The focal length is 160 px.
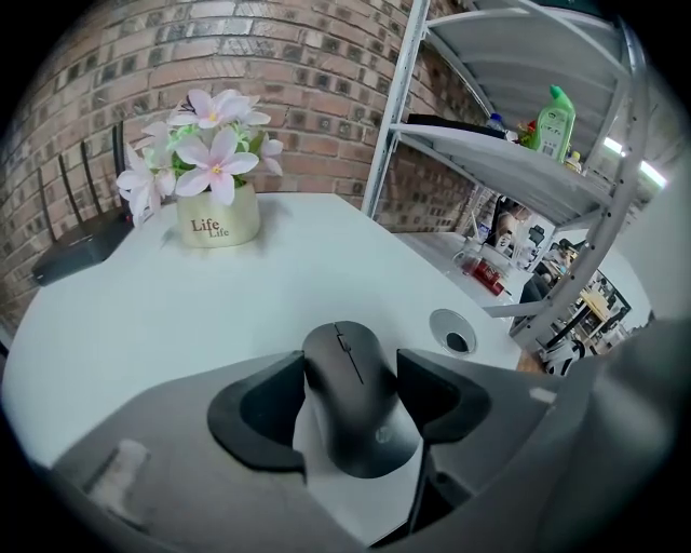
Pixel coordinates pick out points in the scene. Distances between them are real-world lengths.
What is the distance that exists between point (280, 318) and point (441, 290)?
217 millimetres

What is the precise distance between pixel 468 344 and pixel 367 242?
216 mm

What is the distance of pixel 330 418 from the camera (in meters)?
0.070

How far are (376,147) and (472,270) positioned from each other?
1.889 feet

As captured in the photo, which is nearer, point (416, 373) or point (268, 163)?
point (416, 373)

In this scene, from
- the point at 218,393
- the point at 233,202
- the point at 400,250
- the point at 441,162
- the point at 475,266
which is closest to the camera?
the point at 218,393

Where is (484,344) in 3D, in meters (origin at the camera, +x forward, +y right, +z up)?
(0.156, 0.165, -0.089)

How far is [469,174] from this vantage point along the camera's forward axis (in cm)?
72.6

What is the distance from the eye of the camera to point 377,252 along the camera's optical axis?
26.7cm

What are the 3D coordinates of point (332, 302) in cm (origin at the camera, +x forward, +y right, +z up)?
(16.7, -1.8, -3.3)

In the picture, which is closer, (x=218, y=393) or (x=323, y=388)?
(x=218, y=393)

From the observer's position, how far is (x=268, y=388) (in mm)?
56

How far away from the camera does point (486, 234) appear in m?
0.857

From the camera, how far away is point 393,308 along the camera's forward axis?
0.178m

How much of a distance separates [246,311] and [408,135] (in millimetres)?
640

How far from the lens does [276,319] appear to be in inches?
5.46

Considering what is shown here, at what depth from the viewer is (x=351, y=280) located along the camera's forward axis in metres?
0.201
